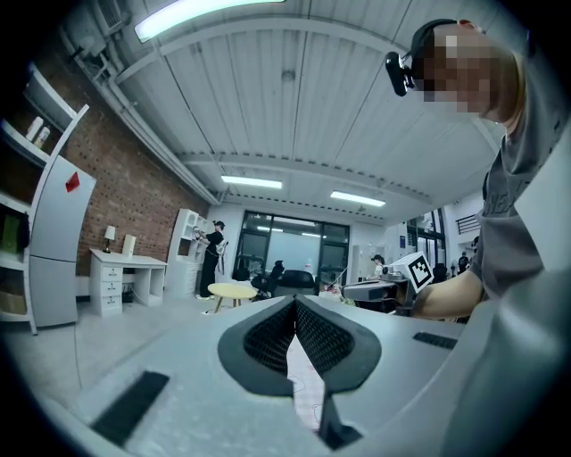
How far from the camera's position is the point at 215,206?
13.192ft

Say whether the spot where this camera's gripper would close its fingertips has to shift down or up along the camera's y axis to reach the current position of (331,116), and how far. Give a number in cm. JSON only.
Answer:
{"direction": "up", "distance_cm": 146.6}

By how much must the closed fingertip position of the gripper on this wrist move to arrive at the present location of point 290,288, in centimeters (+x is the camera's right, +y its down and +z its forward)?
(0.1, 53.5, 116.6)

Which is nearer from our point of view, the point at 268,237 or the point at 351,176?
the point at 351,176

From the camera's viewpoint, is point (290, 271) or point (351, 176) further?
point (351, 176)

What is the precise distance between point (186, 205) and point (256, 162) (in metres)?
2.180

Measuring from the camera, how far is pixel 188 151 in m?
2.136

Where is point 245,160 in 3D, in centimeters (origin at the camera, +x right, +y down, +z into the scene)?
(-78.7, -125.2, 221.7)

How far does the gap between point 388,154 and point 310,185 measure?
5.703 feet

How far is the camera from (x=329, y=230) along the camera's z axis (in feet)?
14.178

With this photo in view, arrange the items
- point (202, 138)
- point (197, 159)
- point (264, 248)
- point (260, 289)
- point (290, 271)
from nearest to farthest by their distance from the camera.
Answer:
point (290, 271), point (202, 138), point (197, 159), point (260, 289), point (264, 248)

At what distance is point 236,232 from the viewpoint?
3.915 metres

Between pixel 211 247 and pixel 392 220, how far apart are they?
5.315 m

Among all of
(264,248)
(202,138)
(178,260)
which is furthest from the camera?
(264,248)

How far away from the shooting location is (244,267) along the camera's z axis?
394.7 cm

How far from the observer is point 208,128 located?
1.640 meters

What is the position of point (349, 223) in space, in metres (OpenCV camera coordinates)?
(1.946, -0.195, 4.190)

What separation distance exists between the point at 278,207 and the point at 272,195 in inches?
18.01

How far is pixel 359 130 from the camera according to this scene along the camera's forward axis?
57.30 inches

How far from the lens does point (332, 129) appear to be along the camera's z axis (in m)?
1.550

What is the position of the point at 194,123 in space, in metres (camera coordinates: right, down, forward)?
(-1.467, -1.648, 1.520)

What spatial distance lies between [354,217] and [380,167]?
2.385 meters

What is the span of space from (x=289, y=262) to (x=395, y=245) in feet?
12.339

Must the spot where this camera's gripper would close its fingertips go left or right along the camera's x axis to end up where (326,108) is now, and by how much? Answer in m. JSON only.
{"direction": "right", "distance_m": 0.427}

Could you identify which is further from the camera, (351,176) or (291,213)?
(291,213)

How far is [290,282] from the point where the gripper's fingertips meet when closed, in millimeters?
1281

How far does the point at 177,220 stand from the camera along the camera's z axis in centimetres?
259.2
